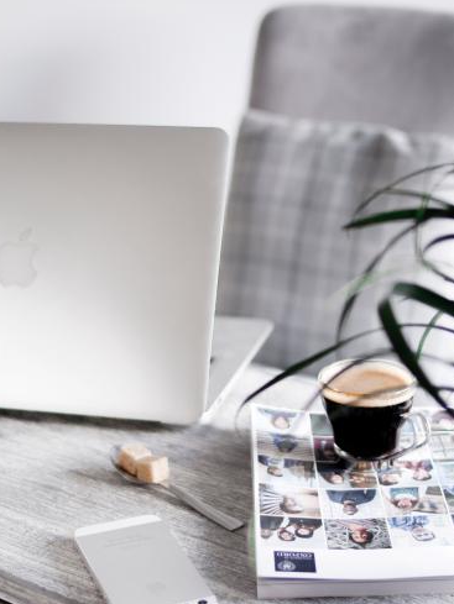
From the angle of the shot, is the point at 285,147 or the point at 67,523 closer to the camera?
the point at 67,523

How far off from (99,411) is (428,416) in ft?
1.26

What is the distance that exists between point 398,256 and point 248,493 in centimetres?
70

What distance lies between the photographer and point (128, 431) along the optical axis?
105 cm

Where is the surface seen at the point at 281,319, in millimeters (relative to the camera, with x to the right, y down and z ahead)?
(101, 32, 1631)

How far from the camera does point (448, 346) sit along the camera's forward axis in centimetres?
158

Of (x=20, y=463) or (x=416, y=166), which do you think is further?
(x=416, y=166)

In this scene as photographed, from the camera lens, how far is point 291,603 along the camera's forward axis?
742 millimetres

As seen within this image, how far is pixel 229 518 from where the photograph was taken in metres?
0.86

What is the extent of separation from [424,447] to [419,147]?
2.44ft

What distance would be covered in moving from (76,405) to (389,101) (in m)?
0.94

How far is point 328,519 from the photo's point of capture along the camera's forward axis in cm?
82

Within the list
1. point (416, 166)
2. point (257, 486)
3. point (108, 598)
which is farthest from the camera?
point (416, 166)

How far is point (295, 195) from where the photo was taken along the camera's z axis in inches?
63.8

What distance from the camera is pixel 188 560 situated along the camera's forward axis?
785mm

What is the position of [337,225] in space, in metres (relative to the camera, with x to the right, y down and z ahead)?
(0.20, -0.14, 1.59)

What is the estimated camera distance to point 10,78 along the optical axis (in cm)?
261

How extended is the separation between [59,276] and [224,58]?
1.44 meters

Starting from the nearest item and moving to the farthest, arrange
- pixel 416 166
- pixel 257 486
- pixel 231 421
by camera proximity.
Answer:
pixel 257 486
pixel 231 421
pixel 416 166

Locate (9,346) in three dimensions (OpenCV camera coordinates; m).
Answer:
(-0.25, 0.05, 1.03)

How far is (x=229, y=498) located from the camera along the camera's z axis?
35.5 inches

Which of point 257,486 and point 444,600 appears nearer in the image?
point 444,600

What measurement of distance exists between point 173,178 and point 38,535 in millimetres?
397
